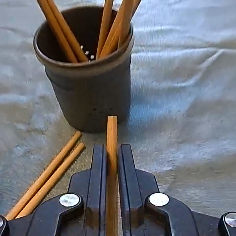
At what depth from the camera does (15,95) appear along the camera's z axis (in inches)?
11.26

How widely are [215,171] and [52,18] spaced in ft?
0.661

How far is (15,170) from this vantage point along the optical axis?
0.749 feet

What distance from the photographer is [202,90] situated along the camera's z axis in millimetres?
269

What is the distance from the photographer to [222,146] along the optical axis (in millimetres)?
227

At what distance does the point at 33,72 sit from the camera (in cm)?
30.8

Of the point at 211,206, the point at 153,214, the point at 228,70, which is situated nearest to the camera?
the point at 153,214

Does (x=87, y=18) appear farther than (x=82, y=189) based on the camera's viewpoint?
Yes

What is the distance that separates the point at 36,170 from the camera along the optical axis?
22.8 centimetres

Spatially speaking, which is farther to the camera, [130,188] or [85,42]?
[85,42]

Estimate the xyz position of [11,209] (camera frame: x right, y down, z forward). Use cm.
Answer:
(-9.9, 8.9, 20.5)

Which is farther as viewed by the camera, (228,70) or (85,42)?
(228,70)

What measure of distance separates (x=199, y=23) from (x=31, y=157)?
30.1 centimetres

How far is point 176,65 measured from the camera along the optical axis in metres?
0.293

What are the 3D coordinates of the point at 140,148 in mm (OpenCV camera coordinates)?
(22, 30, 235)

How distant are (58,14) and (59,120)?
11.3cm

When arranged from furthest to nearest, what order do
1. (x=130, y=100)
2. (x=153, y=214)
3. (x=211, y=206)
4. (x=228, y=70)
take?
(x=228, y=70), (x=130, y=100), (x=211, y=206), (x=153, y=214)

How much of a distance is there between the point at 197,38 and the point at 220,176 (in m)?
0.200

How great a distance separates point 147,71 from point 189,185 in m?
0.147

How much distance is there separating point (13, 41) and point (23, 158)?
8.44 inches

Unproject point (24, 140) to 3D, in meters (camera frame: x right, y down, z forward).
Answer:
(-0.099, 0.025, 0.248)

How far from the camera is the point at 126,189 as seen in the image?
3.60 inches

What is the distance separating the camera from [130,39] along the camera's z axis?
0.178m
